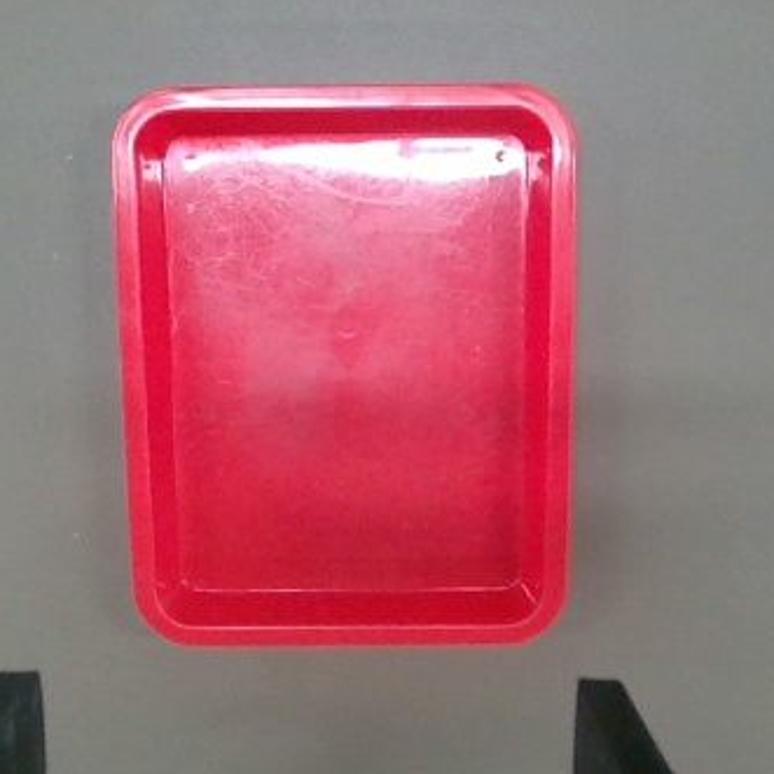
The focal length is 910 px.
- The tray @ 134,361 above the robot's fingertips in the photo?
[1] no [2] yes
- 2
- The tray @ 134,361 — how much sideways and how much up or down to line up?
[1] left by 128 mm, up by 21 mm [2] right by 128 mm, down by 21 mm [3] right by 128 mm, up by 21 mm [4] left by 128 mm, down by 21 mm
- 1
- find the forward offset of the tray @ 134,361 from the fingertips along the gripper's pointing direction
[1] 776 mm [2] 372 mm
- 2
